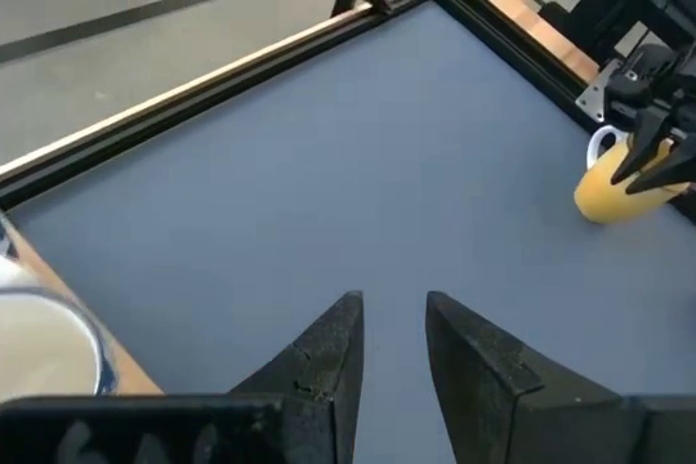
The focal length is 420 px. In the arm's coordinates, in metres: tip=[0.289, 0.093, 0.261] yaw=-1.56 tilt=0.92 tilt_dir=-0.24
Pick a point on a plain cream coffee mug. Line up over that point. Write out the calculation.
Plain cream coffee mug: pixel (13, 340)
Where the gripper would land: (269, 422)
Error right in the picture ≈ -0.134 m
Error up in the picture ≈ 0.015 m
Picture right, in the arm's axes = (cos(yaw), sin(yaw)) = (cos(-1.56), sin(-1.56)) = (0.011, -1.000)
Picture up, in the arm's axes = (-sin(yaw), cos(yaw)) = (1.000, 0.011)
Move = error right * picture right + error up * picture up = -0.134 * (0.011, -1.000) + 0.015 * (1.000, 0.011) = (0.014, 0.134) m
Goal = tip + move = (0.289, 0.093) + (0.014, 0.134) = (0.303, 0.227) m
Distance to move = sqrt(0.014^2 + 0.134^2) = 0.135 m
Lined up before the move (within 0.02 m)? 0.135 >= 0.02, so no
